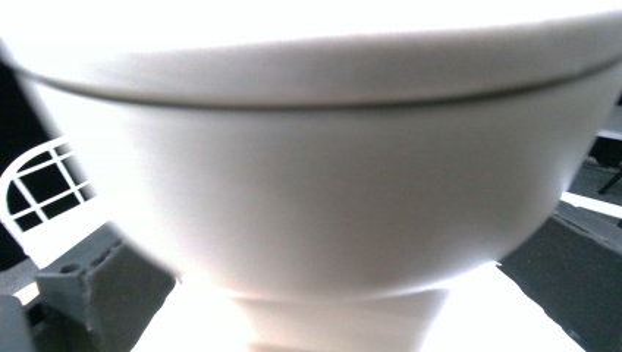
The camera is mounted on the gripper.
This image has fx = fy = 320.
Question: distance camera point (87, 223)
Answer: approximately 22.3 cm

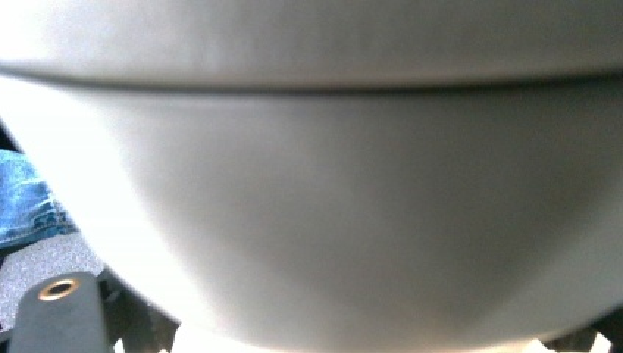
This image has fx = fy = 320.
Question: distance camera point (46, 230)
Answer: approximately 33.2 cm

